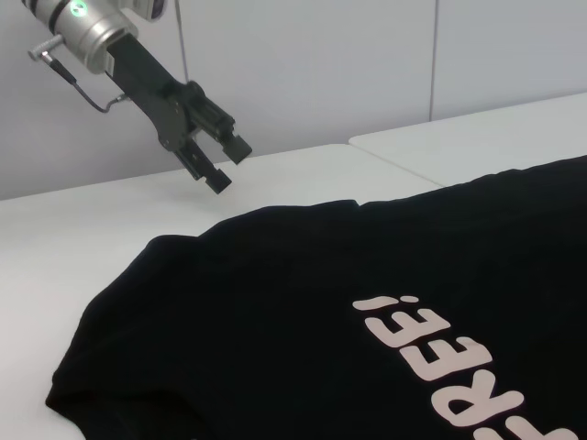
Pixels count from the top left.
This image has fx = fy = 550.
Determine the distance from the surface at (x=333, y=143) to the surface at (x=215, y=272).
49.3 centimetres.
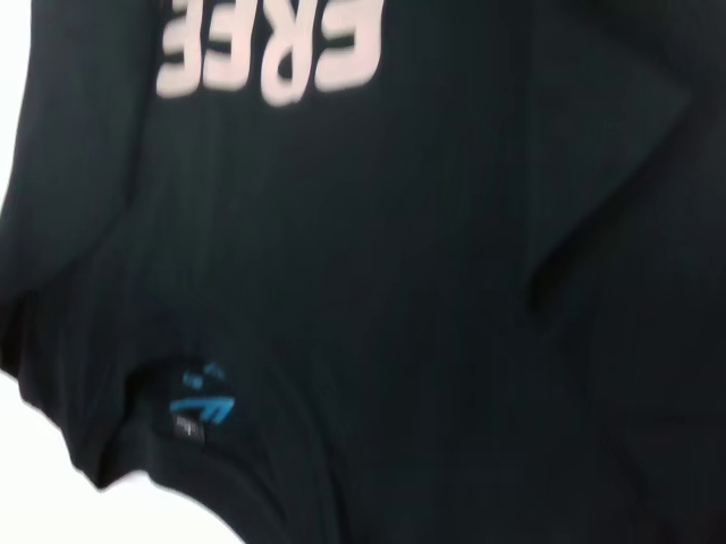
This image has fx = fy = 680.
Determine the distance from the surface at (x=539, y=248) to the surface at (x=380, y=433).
9.4 centimetres.
